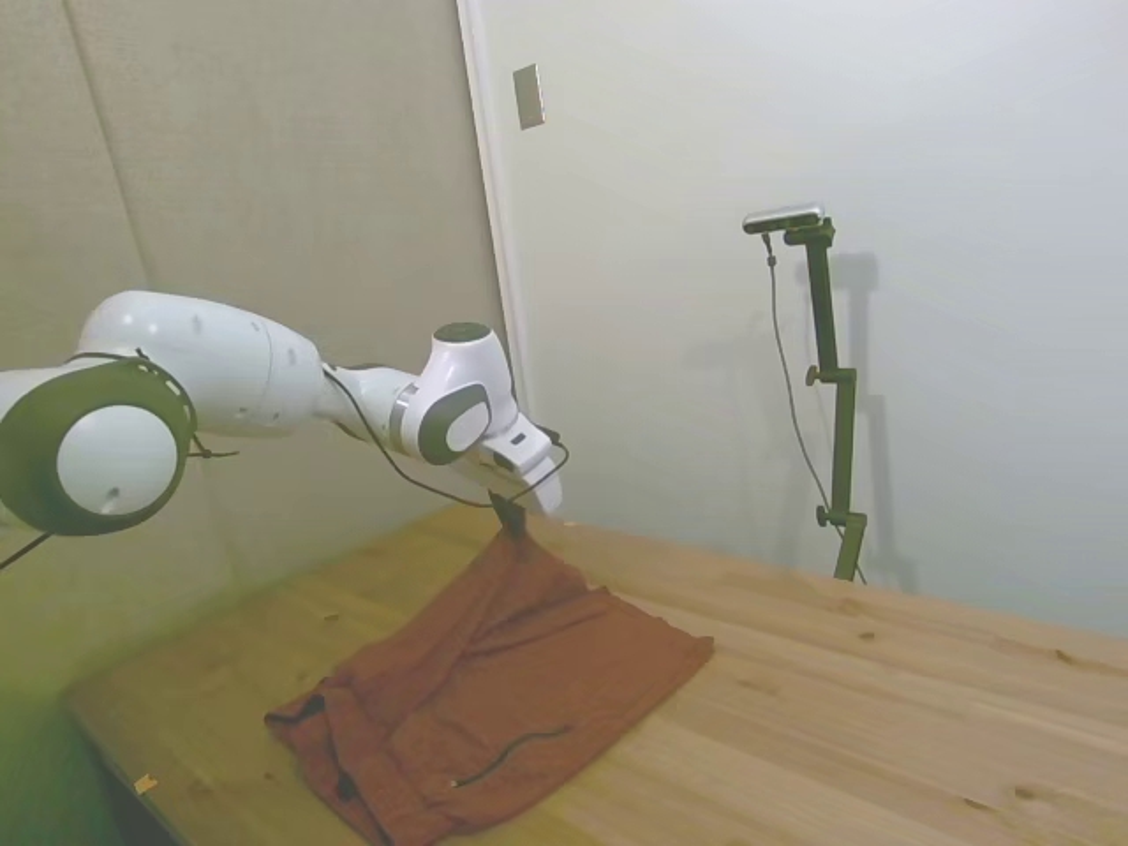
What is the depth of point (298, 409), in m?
0.597
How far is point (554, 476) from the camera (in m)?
0.899
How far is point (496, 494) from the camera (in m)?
0.984
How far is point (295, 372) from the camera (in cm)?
58.4
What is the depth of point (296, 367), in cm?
58.7
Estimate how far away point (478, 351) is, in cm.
81.1
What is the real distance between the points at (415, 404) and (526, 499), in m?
0.219
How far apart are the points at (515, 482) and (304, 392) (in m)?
0.372
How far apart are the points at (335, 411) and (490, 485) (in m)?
0.254
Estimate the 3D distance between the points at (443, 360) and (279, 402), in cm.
25.0
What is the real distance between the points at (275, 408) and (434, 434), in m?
0.216
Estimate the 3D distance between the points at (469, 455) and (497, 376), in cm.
12.2
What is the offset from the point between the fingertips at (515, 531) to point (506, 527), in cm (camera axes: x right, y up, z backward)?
-1.2, 0.7, 1.3
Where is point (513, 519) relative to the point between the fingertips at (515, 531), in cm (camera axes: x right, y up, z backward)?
0.0, 2.4, 3.8
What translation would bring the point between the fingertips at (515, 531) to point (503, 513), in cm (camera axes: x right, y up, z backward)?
-1.6, 3.0, 3.0
